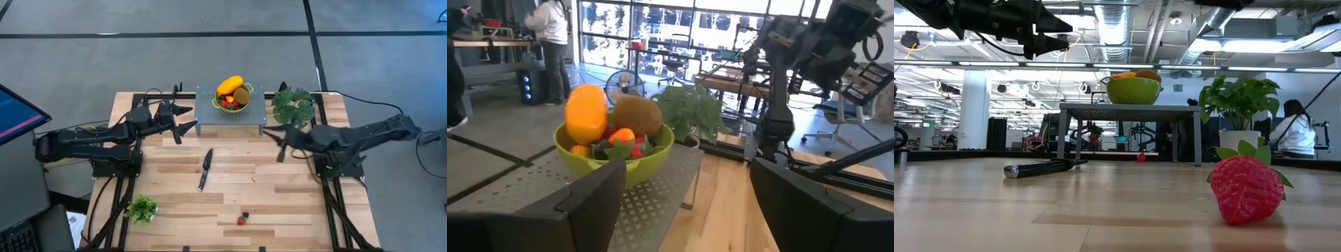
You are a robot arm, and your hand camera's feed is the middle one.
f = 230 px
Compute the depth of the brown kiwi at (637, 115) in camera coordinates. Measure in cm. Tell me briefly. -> Along the camera's viewing axis, the brown kiwi at (637, 115) is 30.7 cm out.
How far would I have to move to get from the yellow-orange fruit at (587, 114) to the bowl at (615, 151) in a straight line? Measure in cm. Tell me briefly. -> Between the yellow-orange fruit at (587, 114) and the bowl at (615, 151), the distance is 6.3 cm.
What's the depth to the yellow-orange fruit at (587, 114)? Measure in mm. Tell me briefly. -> Measured from the camera, the yellow-orange fruit at (587, 114) is 268 mm away.
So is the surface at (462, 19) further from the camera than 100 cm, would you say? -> yep
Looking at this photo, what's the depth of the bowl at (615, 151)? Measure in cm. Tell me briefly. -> The camera sees the bowl at (615, 151) at a depth of 24.3 cm.
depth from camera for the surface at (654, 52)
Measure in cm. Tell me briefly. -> The distance from the camera to the surface at (654, 52) is 414.2 cm.
